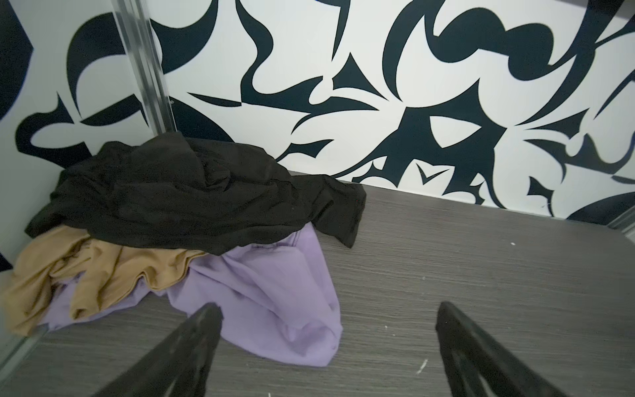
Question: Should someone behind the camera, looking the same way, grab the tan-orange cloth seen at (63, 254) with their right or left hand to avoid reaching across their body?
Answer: Left.

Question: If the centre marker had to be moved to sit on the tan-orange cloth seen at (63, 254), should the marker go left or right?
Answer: Left.

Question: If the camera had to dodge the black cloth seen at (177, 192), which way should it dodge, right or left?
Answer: Right.

